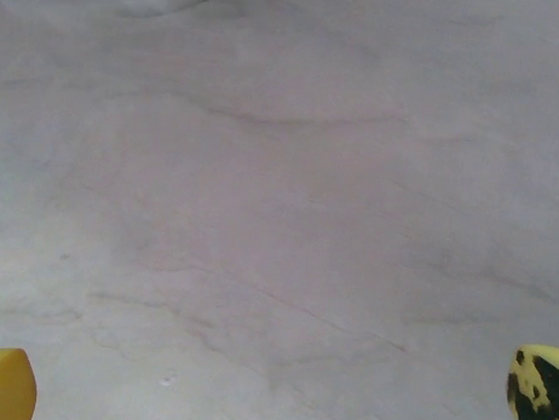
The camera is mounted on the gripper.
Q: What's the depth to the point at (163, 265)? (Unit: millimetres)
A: ~367 mm
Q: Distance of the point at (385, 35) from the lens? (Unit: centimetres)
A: ~44.2 cm
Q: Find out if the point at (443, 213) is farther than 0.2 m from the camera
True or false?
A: true
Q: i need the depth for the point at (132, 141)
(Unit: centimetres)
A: ~42.7 cm
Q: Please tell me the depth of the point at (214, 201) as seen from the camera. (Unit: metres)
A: ~0.386 m
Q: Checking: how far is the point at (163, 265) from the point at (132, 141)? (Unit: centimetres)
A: ~13.0 cm
